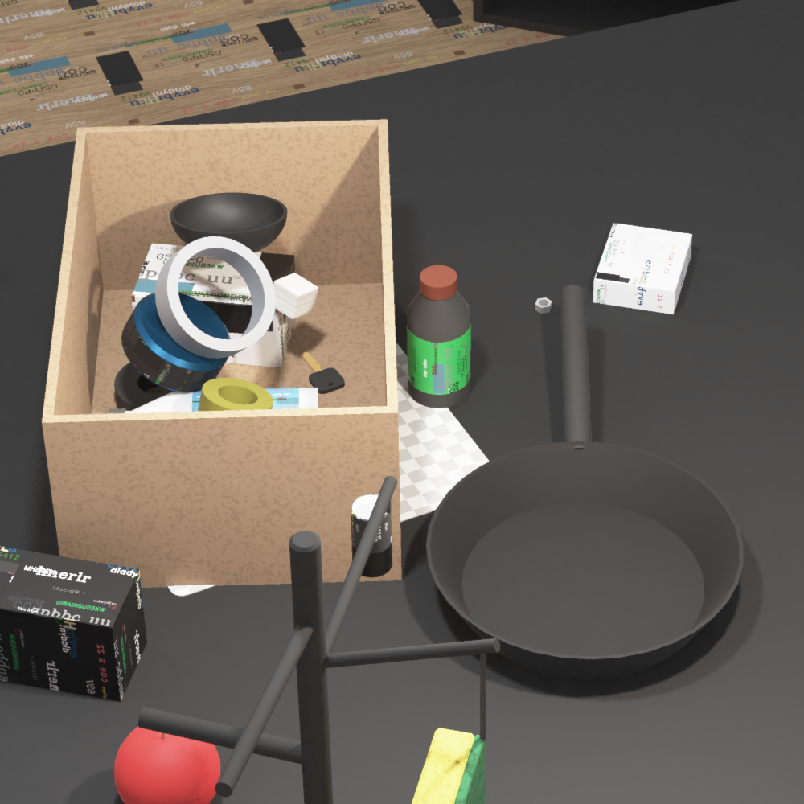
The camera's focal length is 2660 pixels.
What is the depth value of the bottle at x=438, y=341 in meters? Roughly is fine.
around 2.2 m
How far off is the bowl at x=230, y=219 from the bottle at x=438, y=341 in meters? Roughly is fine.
around 0.2 m
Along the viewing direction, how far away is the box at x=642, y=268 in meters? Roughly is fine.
around 2.3 m
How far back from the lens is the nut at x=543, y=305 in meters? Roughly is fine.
around 2.3 m
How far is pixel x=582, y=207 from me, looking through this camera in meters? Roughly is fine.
around 2.4 m
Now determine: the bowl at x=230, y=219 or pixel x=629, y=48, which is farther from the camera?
pixel x=629, y=48
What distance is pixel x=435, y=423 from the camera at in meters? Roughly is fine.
around 2.2 m
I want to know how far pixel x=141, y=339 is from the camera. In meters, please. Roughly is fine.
around 2.1 m
